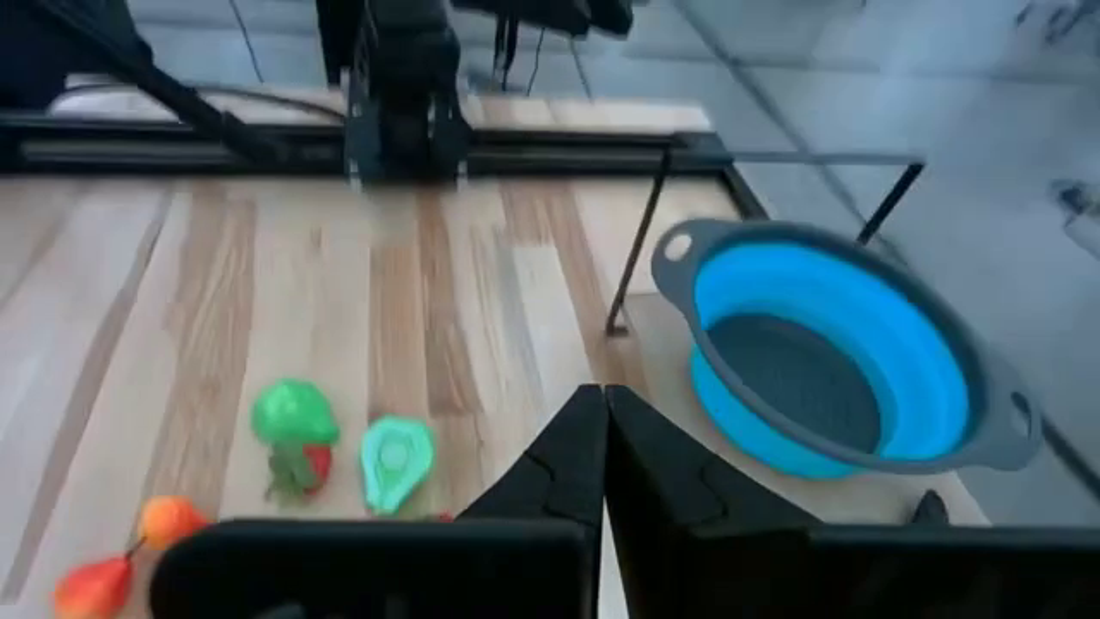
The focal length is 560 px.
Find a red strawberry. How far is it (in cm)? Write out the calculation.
Location: (299, 463)
Opposite edges: (272, 471), (329, 471)
Size in the image = 329 − 272 = 57 px
Actual size ≈ 3.4 cm
Depth = focal length × actual size / size in the image = 560 × 3.4 / 57 = 33.4 cm
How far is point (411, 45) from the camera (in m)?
0.488
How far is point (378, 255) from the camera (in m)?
0.514
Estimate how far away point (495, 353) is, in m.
0.460
